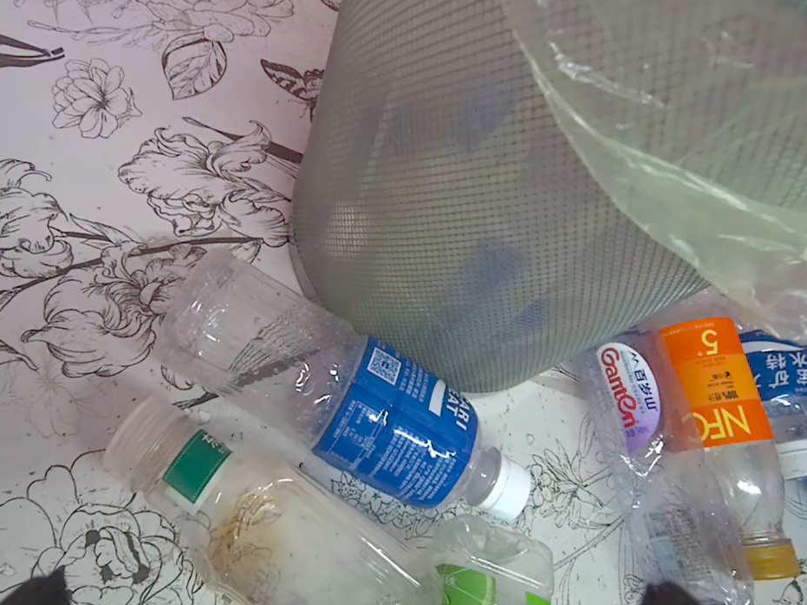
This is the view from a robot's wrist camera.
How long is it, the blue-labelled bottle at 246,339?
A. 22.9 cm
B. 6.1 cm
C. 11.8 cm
A
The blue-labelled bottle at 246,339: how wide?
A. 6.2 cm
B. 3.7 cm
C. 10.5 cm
A
